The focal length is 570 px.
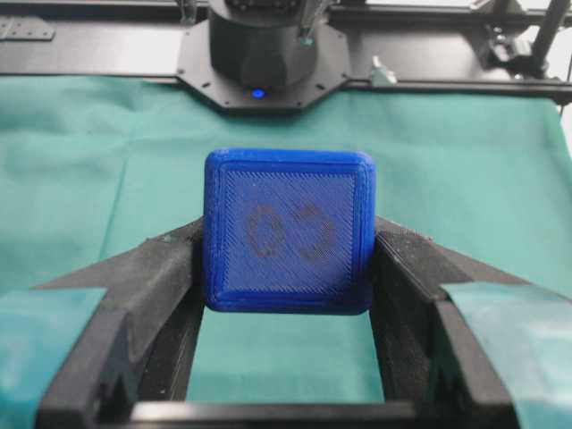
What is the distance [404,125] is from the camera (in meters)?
0.621

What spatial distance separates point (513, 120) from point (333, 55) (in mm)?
216

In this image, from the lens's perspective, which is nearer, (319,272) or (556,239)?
(319,272)

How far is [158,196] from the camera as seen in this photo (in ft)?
1.790

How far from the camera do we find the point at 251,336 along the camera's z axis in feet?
1.484

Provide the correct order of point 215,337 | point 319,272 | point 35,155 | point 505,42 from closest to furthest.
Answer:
1. point 319,272
2. point 215,337
3. point 35,155
4. point 505,42

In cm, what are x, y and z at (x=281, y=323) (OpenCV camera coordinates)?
(0.4, 9.1, 46.0)

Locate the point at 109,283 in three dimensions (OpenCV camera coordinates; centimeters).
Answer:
(-3.1, 1.3, 10.5)

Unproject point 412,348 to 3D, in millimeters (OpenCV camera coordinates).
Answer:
(32, 32, 132)

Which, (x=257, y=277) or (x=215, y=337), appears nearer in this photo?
(x=257, y=277)

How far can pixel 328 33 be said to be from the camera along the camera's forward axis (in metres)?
0.697

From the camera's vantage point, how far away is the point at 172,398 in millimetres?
129

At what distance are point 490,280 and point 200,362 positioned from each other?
358 millimetres

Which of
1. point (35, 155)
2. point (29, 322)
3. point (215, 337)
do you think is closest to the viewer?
point (29, 322)

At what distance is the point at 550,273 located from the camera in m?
0.500

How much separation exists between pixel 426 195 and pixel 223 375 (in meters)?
0.265

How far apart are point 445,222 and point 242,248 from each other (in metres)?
0.426

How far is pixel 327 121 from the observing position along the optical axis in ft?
2.034

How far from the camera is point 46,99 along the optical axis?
2.046 ft

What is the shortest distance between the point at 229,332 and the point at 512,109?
41.5 cm

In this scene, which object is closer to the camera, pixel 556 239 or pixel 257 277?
pixel 257 277

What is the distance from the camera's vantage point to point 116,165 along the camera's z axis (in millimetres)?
571

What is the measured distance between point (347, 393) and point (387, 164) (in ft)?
0.824
